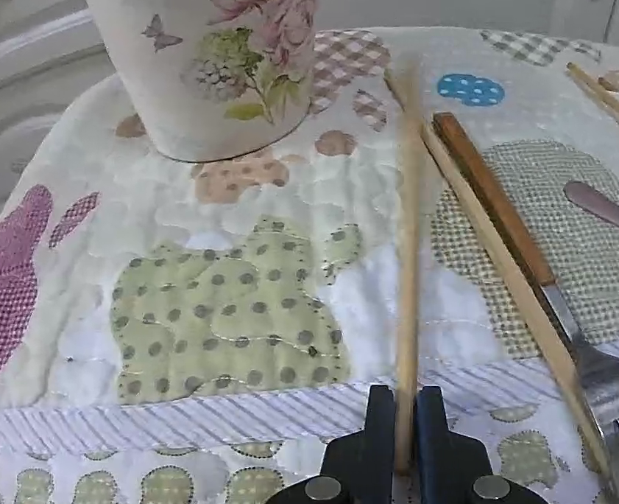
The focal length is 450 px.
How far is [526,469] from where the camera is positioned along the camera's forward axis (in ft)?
0.340

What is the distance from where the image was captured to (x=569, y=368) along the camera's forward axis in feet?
0.380

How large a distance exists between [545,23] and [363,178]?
0.362 m

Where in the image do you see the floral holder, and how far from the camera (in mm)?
(209, 34), 163 mm

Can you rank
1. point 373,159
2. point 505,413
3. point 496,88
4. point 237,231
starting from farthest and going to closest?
1. point 496,88
2. point 373,159
3. point 237,231
4. point 505,413

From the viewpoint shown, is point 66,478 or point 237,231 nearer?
point 66,478

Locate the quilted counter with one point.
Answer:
(231, 270)

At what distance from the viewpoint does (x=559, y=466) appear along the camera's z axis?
10.2 centimetres

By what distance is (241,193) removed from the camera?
0.636 feet

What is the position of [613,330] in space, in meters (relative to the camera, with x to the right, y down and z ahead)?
(0.103, 0.026, 0.128)

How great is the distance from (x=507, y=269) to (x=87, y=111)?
0.278m

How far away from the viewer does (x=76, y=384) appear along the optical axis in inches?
5.45

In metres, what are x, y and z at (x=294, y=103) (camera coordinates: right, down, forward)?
(-0.009, -0.072, 0.215)

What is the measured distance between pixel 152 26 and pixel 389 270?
133mm

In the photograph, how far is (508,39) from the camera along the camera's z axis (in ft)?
0.945

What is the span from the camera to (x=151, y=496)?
0.366 feet

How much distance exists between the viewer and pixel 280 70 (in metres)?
0.192

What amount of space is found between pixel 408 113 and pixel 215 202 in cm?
11.0

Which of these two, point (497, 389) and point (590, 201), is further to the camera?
point (590, 201)
